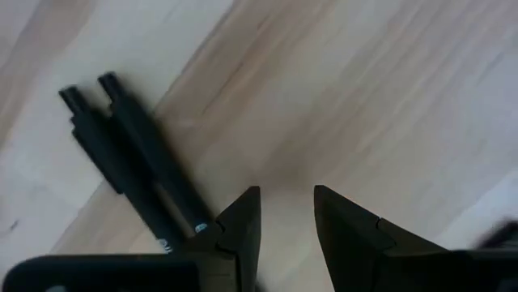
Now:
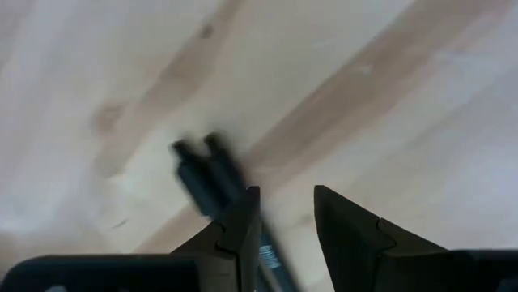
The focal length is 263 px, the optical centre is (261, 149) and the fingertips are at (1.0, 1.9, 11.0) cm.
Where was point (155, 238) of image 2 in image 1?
[67, 243]
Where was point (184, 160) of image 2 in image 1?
[79, 114]
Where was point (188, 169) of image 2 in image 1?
[92, 129]
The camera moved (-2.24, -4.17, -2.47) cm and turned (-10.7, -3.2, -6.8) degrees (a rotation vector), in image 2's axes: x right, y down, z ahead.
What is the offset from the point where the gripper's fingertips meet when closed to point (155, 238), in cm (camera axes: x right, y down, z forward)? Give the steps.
Match in image 1: (67, 243)
Lens distortion: small
Without the rotation = (67, 243) rotated by (10.7, 3.2, 6.8) degrees = (89, 168)
Shift in y = 168 − 238 = -70 px
Pixels from centre = 168 − 149 = 19 px
Depth = (focal length × move down − pixels from centre × move ahead) / shift = (263 × (-4.17) − 19 × (-2.47)) / (-70) = (-1096.71 − (-46.93)) / (-70) = -1049.78 / (-70) = 15.0 cm
Right of the camera = (x − centre x) × depth / focal length = (155 − 261) × 15.0 / 263 = -6.0 cm
Down from the camera = (y − centre y) × depth / focal length = (238 − 149) × 15.0 / 263 = 5.1 cm
From the fingertips = (right, down, depth) − fingertips = (-6.0, 5.1, 15.0) − (1.0, 1.9, 11.0) = (-7.0, 3.2, 4.0) cm
Would closing now pinch that exact spot? no
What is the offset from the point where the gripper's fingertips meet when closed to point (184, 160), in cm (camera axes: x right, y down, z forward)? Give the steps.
Match in image 1: (79, 114)
Lens distortion: small
Without the rotation = (79, 114) rotated by (10.7, 3.2, 6.8) degrees = (100, 43)
Shift in y = 43 − 160 = -117 px
Pixels from centre = 43 − 149 = -106 px
Depth = (focal length × move down − pixels from centre × move ahead) / shift = (263 × (-4.17) − (-106) × (-2.47)) / (-117) = (-1096.71 − 261.82) / (-117) = -1358.53 / (-117) = 11.6 cm
Right of the camera = (x − centre x) × depth / focal length = (184 − 261) × 11.6 / 263 = -3.4 cm
Down from the camera = (y − centre y) × depth / focal length = (160 − 149) × 11.6 / 263 = 0.5 cm
From the fingertips = (right, down, depth) − fingertips = (-3.4, 0.5, 11.6) − (1.0, 1.9, 11.0) = (-4.4, -1.4, 0.6) cm
Would closing now pinch that exact spot? maybe
